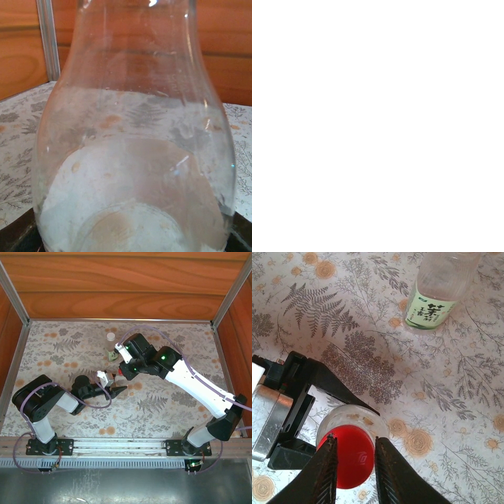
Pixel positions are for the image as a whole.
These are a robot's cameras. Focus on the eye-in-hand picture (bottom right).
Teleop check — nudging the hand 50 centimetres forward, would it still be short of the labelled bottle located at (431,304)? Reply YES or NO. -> NO.
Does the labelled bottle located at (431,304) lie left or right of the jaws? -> right
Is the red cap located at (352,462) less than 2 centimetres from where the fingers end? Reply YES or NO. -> YES.
